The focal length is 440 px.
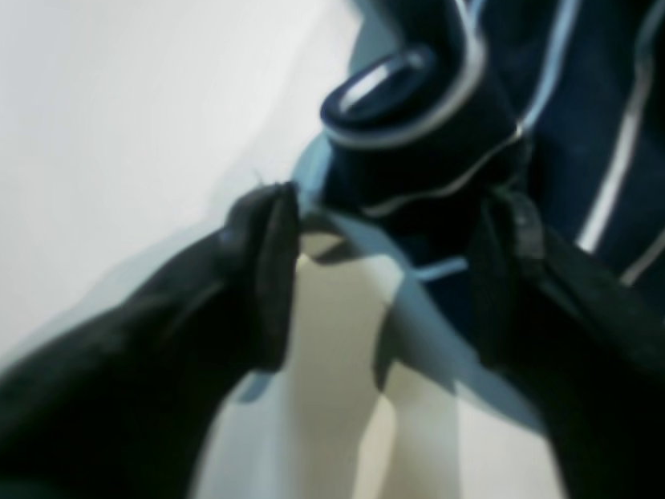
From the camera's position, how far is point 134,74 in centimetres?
12.7

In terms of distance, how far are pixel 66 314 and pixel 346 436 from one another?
0.256ft

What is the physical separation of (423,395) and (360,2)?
0.400 feet

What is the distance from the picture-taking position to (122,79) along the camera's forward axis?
0.414ft

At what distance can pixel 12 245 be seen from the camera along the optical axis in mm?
118

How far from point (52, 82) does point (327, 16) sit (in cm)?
7.8

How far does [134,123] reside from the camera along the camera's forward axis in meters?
0.125

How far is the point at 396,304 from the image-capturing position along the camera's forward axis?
12.6 centimetres

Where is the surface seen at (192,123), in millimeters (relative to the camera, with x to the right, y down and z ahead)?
(-38, -35, 126)

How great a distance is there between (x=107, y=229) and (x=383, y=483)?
0.100 meters

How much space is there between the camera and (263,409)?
0.119 m

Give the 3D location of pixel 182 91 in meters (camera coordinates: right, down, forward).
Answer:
(-0.041, -0.044, 0.127)

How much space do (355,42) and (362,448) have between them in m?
0.120

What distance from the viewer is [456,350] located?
4.95 inches

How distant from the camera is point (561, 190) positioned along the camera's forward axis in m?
0.117

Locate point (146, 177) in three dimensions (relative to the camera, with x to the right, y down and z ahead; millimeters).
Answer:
(-49, -19, 124)

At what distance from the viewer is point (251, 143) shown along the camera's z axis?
0.127 m

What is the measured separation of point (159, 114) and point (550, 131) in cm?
11.0
